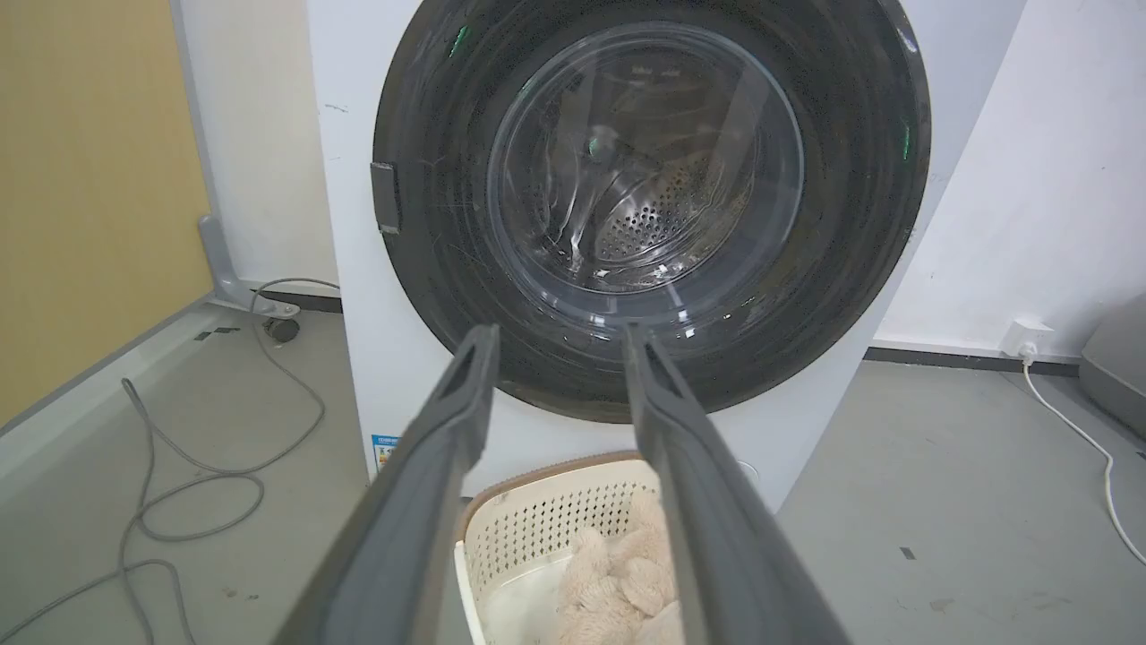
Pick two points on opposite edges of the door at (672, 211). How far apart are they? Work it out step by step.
True span ≈ 49.6 cm
Opposite edges: (377, 211), (917, 211)
Span in pixels = 917 − 377 = 540 px
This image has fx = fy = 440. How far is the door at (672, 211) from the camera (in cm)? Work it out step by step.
Depth = focal length × true span ÷ span in pixels = 440 × 49.6 ÷ 540 = 40.4 cm
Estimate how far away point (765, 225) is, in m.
0.472
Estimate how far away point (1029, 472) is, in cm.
85.2
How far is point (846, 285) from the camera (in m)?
0.436
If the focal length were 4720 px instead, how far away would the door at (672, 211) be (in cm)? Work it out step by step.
Depth = focal length × true span ÷ span in pixels = 4720 × 49.6 ÷ 540 = 433.5 cm
